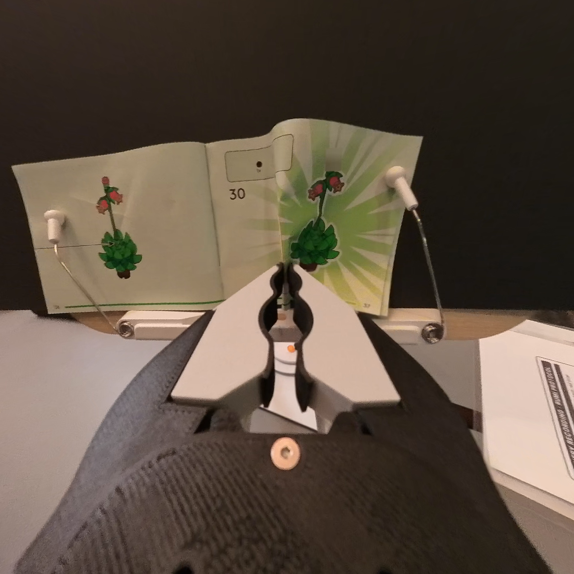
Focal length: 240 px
How far away does the instruction booklet @ x=130, y=230 sit from the point where this was shot? In cm, please.
Answer: 15.9 cm.
Range to the point at x=356, y=414? In cm, please.
Answer: About 6.1 cm from the camera.
Give me the depth of the point at x=0, y=398. In cm, please.
Answer: That's 28.8 cm.
Distance, the instruction booklet @ x=130, y=230 to the point at x=0, y=398? In cm, please.
Answer: 32.1 cm or so.
Looking at this photo, what's the depth of the point at x=221, y=261? In cm, please.
Answer: Roughly 15.2 cm from the viewpoint.
Check whether the distance from the camera to the point at x=484, y=4 is below 20 cm.
Answer: yes
how far apart the point at x=221, y=261 and the point at x=464, y=341
In cm, please.
Answer: Around 30.7 cm.
what depth is the point at x=166, y=55 at
In cm, please.
Answer: 13.1 cm, roughly.
